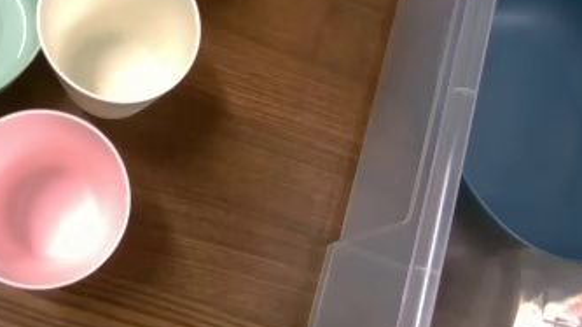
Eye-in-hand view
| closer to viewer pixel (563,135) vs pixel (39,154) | pixel (39,154) |
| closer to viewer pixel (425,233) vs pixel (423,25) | pixel (425,233) |
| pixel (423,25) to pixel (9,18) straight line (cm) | 25 |
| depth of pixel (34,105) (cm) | 32 |
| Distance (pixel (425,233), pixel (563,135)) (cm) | 24 |
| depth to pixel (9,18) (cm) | 32 |
